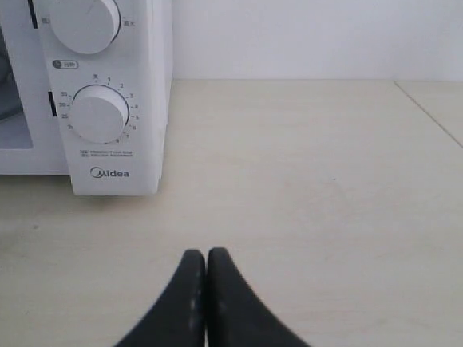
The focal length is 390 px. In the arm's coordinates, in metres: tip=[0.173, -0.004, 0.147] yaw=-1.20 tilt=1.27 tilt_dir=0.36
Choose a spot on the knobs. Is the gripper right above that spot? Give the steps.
Knobs: pixel (100, 114)
Where the gripper would land: below the image
Error right in the image ≈ -0.080 m
Error up in the image ≈ 0.203 m
Image right, in the arm's axes = (cos(yaw), sin(yaw)) = (cos(-1.20), sin(-1.20)) = (0.362, -0.932)
Image up, in the arm's axes = (-sin(yaw), cos(yaw)) = (0.932, 0.362)
Move = error right × image right + error up × image up = -0.080 × (0.362, -0.932) + 0.203 × (0.932, 0.362) = (0.160, 0.148) m
Goal = tip + move = (0.173, -0.004) + (0.160, 0.148) = (0.333, 0.144) m
Distance to move = √(0.160² + 0.148²) = 0.218 m
Lined up (within 0.02 m)? 0.218 ≥ 0.02, so no
